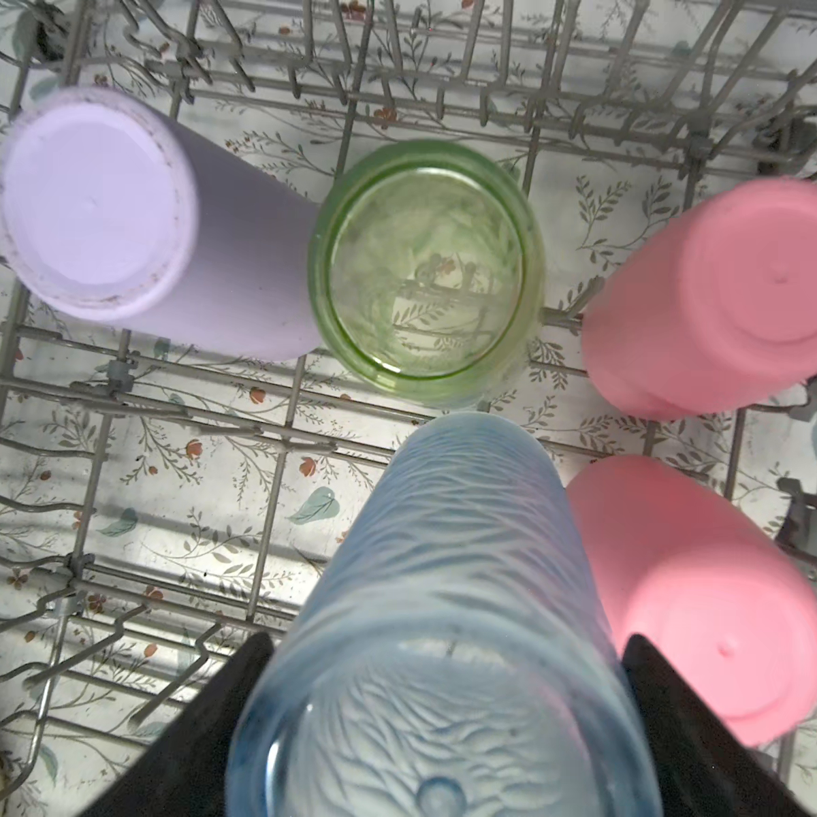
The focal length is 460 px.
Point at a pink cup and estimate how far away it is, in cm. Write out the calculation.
Pixel: (739, 304)
Edge pixels: (686, 213), (772, 393)
Size in the image = √((772 − 686)² + (393 − 213)²) = 199 px
Physical size ≈ 6.0 cm
Distance = focal length × physical size ÷ size in the image = 460 × 6.0 ÷ 199 = 13.9 cm
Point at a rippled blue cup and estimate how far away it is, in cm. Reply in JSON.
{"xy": [416, 617], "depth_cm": 7.4}
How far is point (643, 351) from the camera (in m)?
0.167
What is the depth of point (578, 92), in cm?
29.8
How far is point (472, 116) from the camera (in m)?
0.302
